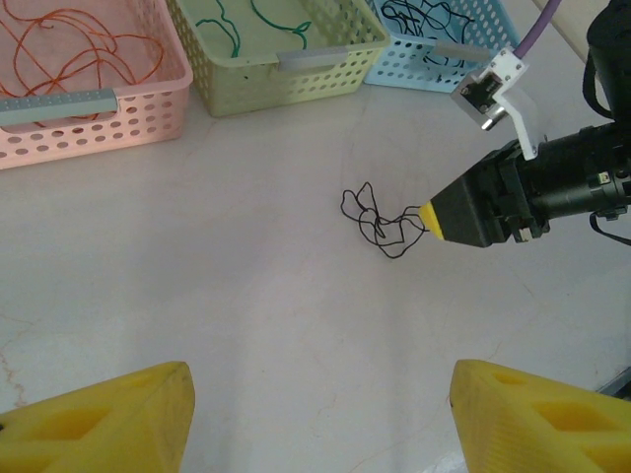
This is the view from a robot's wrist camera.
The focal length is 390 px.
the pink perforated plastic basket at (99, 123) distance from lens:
13 in
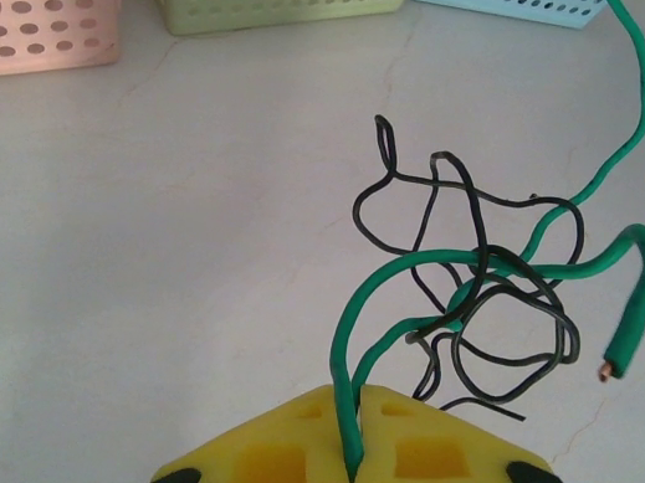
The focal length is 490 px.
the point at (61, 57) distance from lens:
11 in
